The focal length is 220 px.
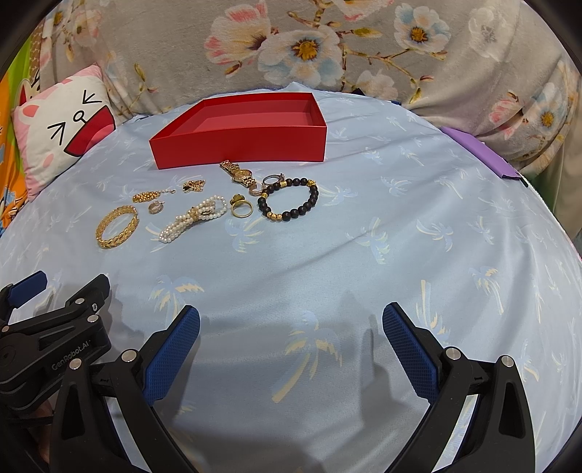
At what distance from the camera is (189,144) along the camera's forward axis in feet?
0.824

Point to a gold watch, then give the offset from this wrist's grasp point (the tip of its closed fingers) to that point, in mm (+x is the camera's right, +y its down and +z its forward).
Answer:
[242,175], offset (-58, -115, 113)

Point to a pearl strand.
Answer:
(193, 218)

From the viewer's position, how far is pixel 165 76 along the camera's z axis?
1.410 ft

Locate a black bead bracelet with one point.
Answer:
(289,198)

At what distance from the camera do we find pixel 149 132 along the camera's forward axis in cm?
39.2

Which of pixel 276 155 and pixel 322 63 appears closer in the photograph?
pixel 276 155

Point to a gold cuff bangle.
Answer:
(117, 226)

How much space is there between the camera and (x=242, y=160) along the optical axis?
275 mm

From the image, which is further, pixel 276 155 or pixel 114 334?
pixel 276 155

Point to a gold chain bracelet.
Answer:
(146, 197)

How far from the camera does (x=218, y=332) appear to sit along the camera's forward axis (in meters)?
0.125

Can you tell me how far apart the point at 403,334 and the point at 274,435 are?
0.082m

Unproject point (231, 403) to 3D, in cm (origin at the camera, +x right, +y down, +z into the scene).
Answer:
(-3.3, 8.5, 9.5)

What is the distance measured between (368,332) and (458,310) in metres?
0.081

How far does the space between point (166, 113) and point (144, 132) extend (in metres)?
0.122

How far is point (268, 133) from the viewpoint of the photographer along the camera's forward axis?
246 mm

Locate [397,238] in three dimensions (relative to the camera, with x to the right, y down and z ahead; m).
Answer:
(0.091, -0.005, 0.181)

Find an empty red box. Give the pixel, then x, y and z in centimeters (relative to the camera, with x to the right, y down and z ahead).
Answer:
(240, 144), at (-6.5, -12.5, 25.7)

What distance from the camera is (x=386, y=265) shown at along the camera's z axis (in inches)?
6.33

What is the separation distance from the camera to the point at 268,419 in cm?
9.0

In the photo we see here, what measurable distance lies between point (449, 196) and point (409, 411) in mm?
253
